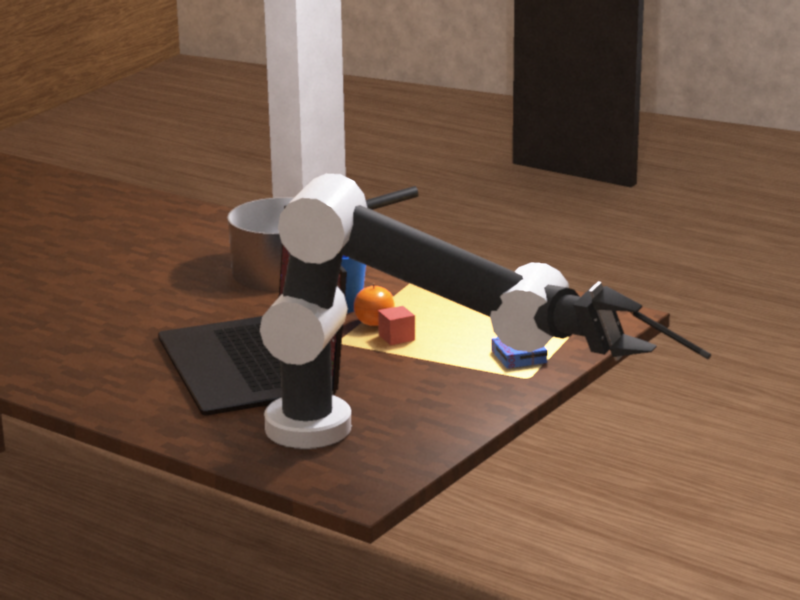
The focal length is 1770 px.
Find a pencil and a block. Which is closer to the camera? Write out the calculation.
Pencil: at (672, 334), depth ≈ 249.2 cm
Block: at (396, 325), depth ≈ 303.3 cm
Depths: 249.2 < 303.3
Answer: pencil
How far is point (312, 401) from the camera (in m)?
2.692
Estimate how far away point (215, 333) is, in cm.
307.0
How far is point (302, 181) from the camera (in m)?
4.280
